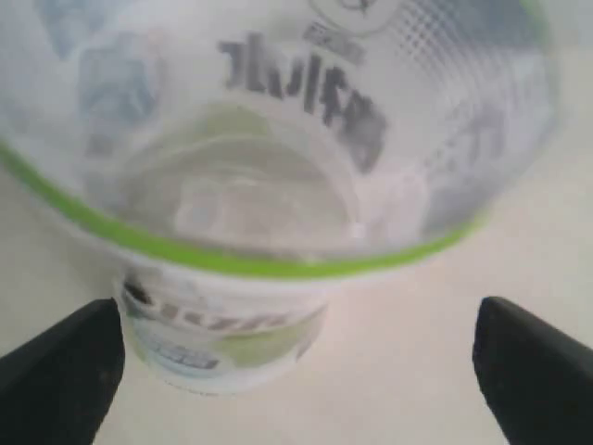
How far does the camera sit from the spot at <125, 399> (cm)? Approximately 17 centimetres.
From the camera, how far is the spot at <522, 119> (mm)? About 271 millimetres from the camera.
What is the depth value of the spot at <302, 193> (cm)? The spot at <302, 193> sits about 22 centimetres away.
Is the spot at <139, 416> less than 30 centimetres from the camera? yes
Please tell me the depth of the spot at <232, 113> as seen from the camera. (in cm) Depth: 23 centimetres.
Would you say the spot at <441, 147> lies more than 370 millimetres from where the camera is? no
